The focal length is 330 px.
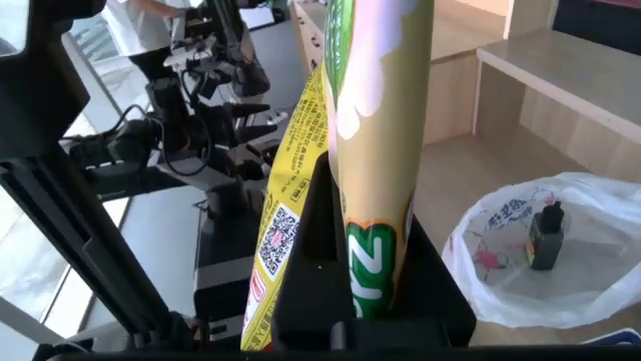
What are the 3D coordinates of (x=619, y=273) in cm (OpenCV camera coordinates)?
(52.3, 16.6, 56.7)

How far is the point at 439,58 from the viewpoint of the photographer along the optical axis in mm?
818

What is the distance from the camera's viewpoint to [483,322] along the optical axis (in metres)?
0.54

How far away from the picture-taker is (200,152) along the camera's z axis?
647 mm

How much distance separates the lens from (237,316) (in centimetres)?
65.3

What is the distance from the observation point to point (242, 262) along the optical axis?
0.69 meters

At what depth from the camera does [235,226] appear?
0.77m

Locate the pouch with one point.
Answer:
(381, 120)

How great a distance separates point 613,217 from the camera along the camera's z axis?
528 millimetres

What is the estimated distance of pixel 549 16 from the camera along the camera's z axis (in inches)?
32.17
